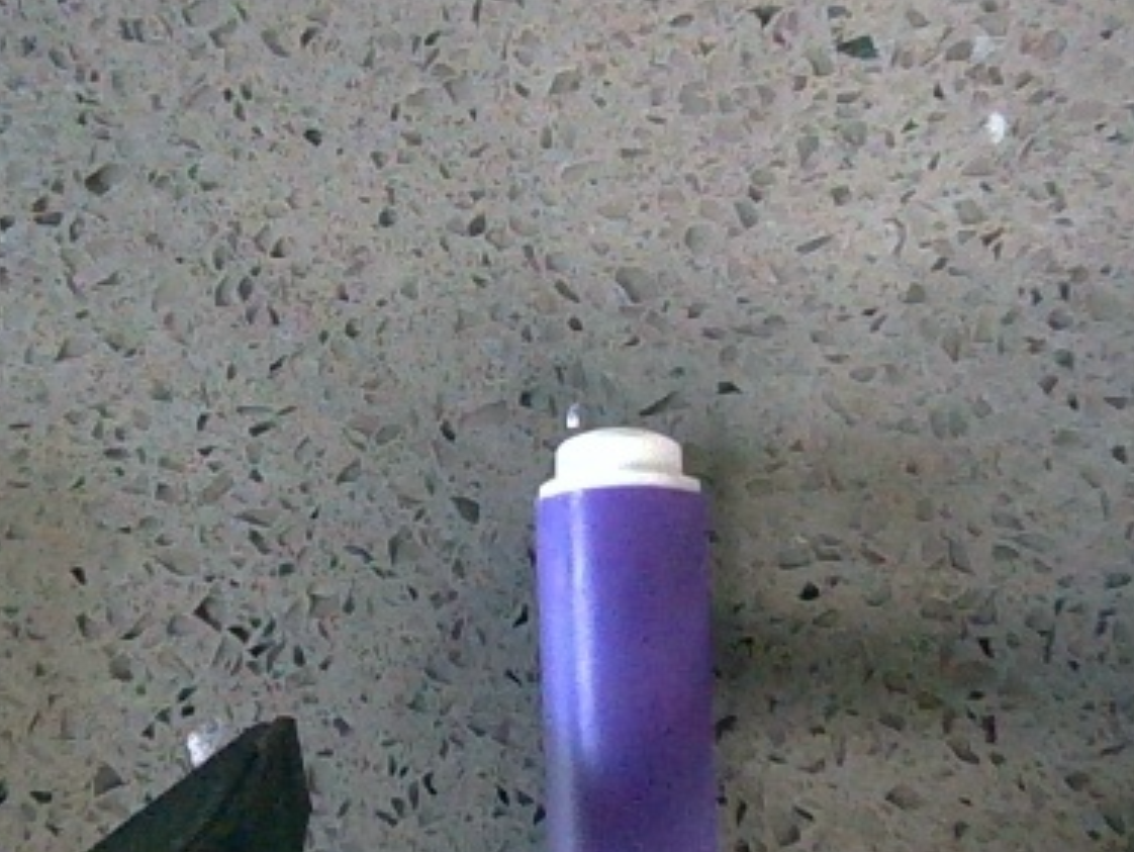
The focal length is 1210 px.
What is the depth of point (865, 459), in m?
0.119
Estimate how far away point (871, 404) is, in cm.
12.0
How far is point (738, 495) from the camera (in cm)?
11.9
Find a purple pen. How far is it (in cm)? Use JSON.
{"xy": [623, 523], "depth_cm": 10.6}
